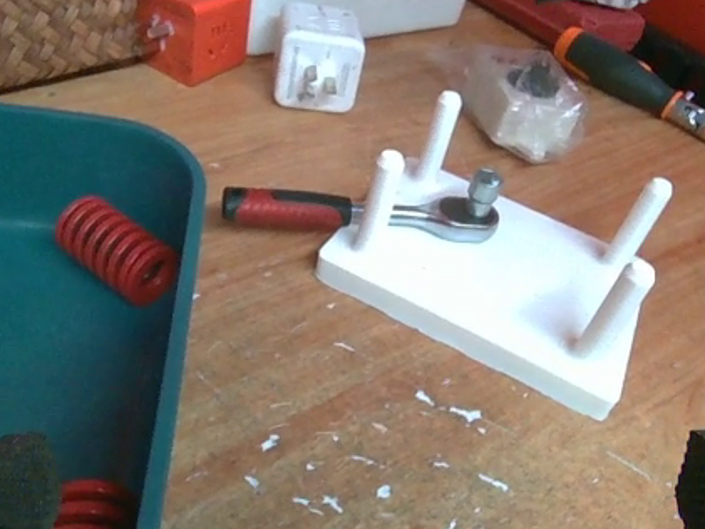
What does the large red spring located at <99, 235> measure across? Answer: About 2.9 cm
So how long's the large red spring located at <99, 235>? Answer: About 5.8 cm
